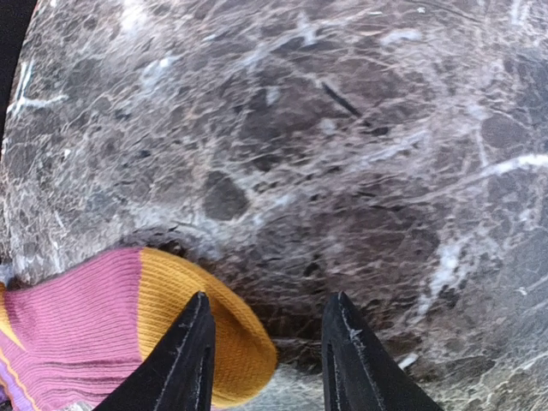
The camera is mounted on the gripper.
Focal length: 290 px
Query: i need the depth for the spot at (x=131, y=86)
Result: 100 mm
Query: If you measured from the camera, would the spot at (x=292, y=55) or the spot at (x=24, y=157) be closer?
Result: The spot at (x=292, y=55)
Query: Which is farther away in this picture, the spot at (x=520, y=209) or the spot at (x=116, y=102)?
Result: The spot at (x=116, y=102)
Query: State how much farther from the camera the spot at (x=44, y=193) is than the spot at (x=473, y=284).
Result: 35 mm
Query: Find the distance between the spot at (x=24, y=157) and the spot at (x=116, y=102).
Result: 71 mm
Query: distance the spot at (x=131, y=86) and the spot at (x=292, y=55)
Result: 62 mm
